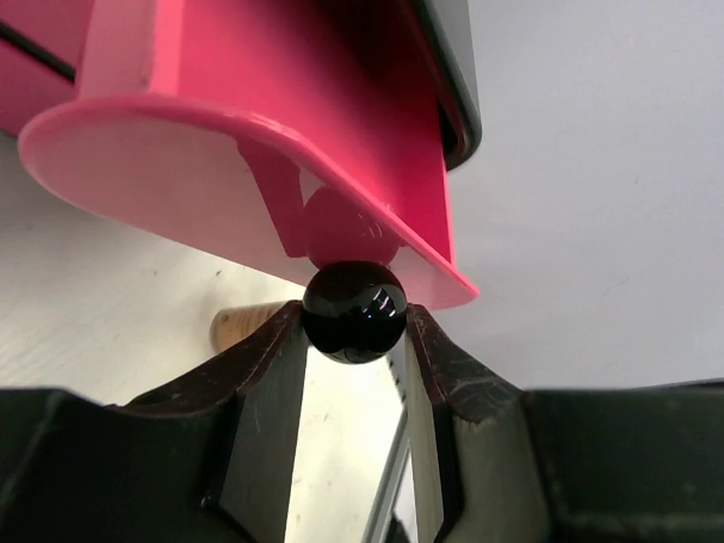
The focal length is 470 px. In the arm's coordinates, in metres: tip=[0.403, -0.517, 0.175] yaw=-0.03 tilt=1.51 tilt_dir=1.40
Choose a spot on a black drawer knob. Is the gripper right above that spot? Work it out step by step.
Black drawer knob: at (353, 312)
Spot straight below the gripper: (49, 365)
Gap right in the picture ~ -0.020 m (measured in the arm's xy plane; from this camera angle, the point appears right of the landing spot)
Gap up in the picture ~ -0.010 m (measured in the arm's xy plane; from this camera angle, the point appears above the landing spot)
Picture right, in the arm's axes = (cos(yaw), sin(yaw)) = (cos(-0.03), sin(-0.03)) = (1.000, -0.030)
Picture up, in the arm's axes = (-sin(yaw), cos(yaw)) = (0.030, 1.000)
Move = gap right * picture right + gap up * picture up = -0.020 * (1.000, -0.030) + (-0.010) * (0.030, 1.000) = (-0.020, -0.009) m
Goal = tip + move = (0.403, -0.517) + (-0.020, -0.009) = (0.383, -0.526) m
Length of the move = sqrt((-0.020)**2 + (-0.009)**2) = 0.022 m
Lined up (within 0.02 m)? 0.022 >= 0.02, so no
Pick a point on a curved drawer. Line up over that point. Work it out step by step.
Curved drawer: at (179, 173)
Spot straight below the gripper: (49, 365)
Gap right in the picture ~ -0.080 m (measured in the arm's xy plane; from this camera angle, the point appears right of the landing spot)
Gap up in the picture ~ -0.006 m (measured in the arm's xy plane; from this camera angle, the point appears above the landing spot)
Picture right, in the arm's axes = (cos(yaw), sin(yaw)) = (cos(-0.03), sin(-0.03)) = (1.000, -0.030)
Picture up, in the arm's axes = (-sin(yaw), cos(yaw)) = (0.030, 1.000)
Move = gap right * picture right + gap up * picture up = -0.080 * (1.000, -0.030) + (-0.006) * (0.030, 1.000) = (-0.080, -0.004) m
Goal = tip + move = (0.403, -0.517) + (-0.080, -0.004) = (0.323, -0.521) m
Length of the move = sqrt((-0.080)**2 + (-0.004)**2) = 0.080 m
Lined up to begin with (within 0.02 m)? 0.080 >= 0.02, so no
